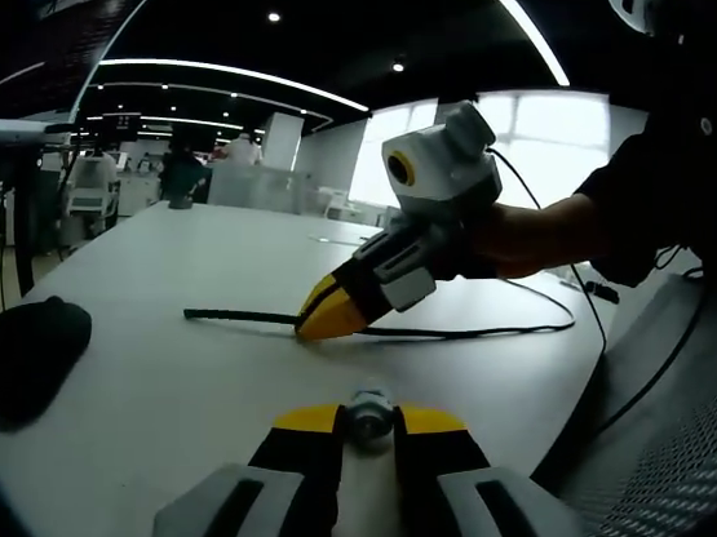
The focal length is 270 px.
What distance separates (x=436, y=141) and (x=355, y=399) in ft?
0.502

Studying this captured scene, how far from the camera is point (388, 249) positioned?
0.697 feet

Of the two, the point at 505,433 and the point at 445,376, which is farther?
the point at 445,376

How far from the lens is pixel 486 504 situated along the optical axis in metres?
0.041

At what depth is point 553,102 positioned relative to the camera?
194.3cm

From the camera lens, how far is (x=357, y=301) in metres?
0.174

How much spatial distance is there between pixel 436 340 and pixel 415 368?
2.46 inches

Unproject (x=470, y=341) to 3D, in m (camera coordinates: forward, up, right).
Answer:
(0.258, -0.074, 0.116)

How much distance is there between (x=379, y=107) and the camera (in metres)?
4.430

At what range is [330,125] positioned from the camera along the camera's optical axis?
5.996 metres

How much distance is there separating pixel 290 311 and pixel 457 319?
20.2cm

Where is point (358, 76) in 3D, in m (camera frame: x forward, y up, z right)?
(3.814, 3.255, -0.032)

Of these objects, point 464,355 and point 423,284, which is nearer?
point 423,284

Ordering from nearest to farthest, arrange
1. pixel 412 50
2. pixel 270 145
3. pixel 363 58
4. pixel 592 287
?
pixel 592 287
pixel 412 50
pixel 363 58
pixel 270 145

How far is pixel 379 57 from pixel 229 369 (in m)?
4.260

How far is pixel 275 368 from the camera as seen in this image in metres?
0.156

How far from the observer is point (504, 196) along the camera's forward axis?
8.313ft

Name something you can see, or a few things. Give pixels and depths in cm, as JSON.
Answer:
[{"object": "gland", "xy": [366, 408], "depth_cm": 10.3}]
